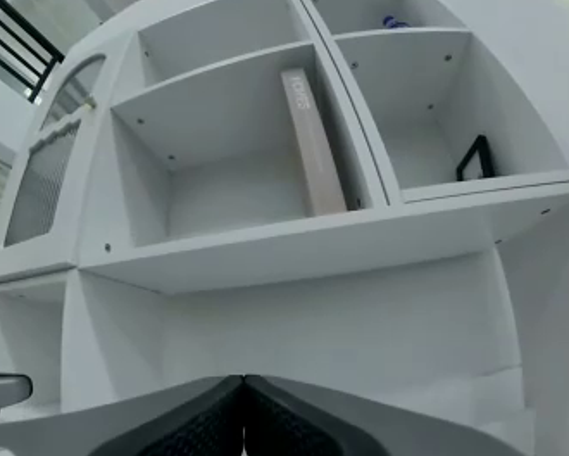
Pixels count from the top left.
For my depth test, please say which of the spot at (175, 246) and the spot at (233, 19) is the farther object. spot at (233, 19)
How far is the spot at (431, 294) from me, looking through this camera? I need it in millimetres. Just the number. 461
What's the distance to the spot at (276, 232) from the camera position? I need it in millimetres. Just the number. 280
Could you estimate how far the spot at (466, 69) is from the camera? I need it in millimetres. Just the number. 424
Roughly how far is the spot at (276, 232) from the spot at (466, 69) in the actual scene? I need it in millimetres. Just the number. 503
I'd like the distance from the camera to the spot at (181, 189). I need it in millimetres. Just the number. 610
